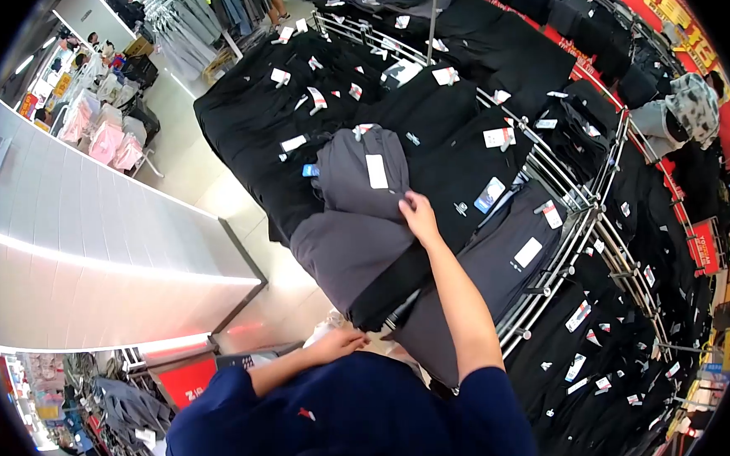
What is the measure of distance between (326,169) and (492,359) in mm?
593

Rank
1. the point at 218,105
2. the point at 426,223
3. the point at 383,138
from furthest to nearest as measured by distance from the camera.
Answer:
1. the point at 218,105
2. the point at 383,138
3. the point at 426,223

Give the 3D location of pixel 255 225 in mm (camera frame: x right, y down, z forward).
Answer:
(-761, -17, 1674)

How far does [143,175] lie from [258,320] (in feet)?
6.145

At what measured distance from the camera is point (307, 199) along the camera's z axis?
0.731m

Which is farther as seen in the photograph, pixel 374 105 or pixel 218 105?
pixel 218 105

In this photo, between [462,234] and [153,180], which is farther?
[153,180]

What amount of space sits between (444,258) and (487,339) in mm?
184

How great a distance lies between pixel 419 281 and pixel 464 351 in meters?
0.323

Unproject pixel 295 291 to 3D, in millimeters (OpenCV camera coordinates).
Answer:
(-407, 368, 1423)

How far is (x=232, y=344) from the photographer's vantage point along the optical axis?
1395mm

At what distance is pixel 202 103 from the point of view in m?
0.835

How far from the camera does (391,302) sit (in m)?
0.617

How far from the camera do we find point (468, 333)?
39.8 cm

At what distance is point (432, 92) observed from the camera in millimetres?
663

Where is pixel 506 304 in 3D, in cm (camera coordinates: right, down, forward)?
(43.3, 23.2, 67.1)

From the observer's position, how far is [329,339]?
492 millimetres

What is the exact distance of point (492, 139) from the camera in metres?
0.629

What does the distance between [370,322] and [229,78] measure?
43.92 inches

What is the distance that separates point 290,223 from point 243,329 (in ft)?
3.799

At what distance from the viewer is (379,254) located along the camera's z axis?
656mm

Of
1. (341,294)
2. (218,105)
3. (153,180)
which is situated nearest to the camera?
(341,294)
